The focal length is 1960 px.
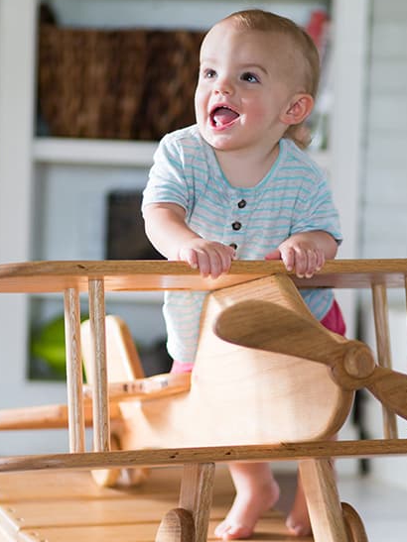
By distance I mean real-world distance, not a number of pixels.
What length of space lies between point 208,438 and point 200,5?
3.10 m

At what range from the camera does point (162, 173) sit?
107 inches

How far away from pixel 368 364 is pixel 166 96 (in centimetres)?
310

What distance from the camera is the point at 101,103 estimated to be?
512cm

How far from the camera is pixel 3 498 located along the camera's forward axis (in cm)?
299

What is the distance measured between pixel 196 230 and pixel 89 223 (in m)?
2.87

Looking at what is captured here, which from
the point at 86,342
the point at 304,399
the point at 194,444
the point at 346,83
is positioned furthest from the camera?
the point at 346,83

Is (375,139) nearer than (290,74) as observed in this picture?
No

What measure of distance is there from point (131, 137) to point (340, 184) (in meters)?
0.59

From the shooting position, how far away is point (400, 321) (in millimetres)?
4589

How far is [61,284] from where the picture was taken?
7.50 feet

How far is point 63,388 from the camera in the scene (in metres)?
5.01

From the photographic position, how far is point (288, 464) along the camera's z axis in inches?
195

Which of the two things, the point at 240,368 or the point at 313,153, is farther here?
the point at 313,153

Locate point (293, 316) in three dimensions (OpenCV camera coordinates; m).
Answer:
(0.09, 0.05, 2.01)

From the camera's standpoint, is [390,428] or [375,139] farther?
[375,139]

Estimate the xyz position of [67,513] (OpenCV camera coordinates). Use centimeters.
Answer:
(-20, 37, 296)

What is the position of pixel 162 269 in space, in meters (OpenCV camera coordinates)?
(-0.04, 0.00, 2.12)

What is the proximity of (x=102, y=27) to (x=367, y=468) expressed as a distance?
4.86 feet

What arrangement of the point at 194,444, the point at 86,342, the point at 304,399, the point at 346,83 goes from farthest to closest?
the point at 346,83 → the point at 86,342 → the point at 194,444 → the point at 304,399

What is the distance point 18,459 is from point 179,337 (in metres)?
0.89

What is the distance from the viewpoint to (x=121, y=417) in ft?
10.7

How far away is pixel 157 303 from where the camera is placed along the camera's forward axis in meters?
5.53
